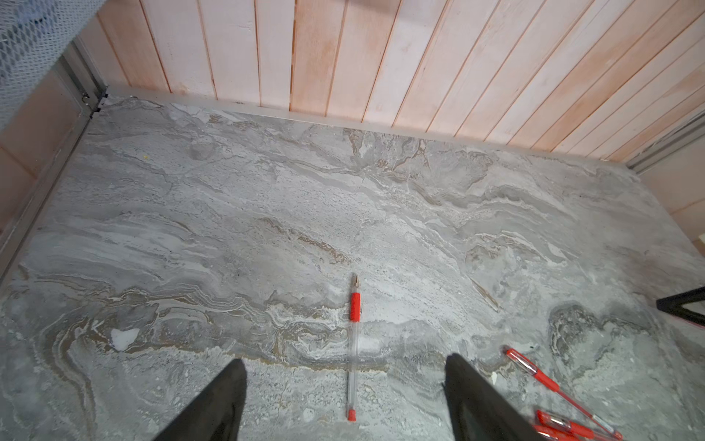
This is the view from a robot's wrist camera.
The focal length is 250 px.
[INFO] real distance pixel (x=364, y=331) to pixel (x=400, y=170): 24.5 cm
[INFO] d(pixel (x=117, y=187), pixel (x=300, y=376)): 28.4 cm
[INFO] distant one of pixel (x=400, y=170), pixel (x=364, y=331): pixel (x=400, y=170)
